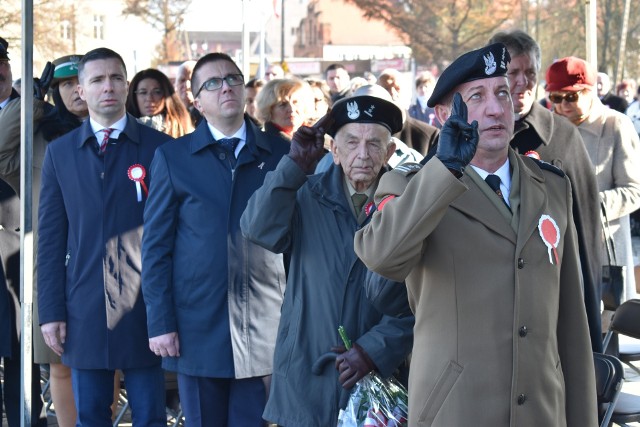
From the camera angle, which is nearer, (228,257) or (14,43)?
(228,257)

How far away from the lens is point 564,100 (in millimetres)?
5832

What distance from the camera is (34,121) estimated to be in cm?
575

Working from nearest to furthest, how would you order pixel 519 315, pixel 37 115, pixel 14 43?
pixel 519 315 → pixel 37 115 → pixel 14 43

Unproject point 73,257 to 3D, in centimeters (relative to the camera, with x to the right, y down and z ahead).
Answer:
(-115, 21, 499)

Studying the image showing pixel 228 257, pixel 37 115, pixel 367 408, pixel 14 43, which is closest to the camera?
pixel 367 408

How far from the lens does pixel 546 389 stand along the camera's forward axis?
2957 millimetres

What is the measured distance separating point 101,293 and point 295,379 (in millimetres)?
1498

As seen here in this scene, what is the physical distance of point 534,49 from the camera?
176 inches

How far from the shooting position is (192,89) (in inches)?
193

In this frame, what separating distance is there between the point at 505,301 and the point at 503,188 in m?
0.34

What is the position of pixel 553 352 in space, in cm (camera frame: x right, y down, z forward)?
(66, 39, 301)

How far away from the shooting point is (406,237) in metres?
2.74

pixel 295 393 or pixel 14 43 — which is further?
pixel 14 43

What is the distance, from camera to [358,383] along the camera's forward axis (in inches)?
142

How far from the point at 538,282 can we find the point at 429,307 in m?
0.31

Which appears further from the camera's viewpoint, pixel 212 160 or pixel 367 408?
pixel 212 160

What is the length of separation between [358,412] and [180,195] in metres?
1.48

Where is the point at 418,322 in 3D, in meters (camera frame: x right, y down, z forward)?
(0.28, 0.31, 2.99)

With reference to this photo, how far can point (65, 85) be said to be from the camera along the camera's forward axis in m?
6.16

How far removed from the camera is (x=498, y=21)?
33.3 meters

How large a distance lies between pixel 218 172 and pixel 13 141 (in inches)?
63.8

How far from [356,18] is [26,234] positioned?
6094 centimetres
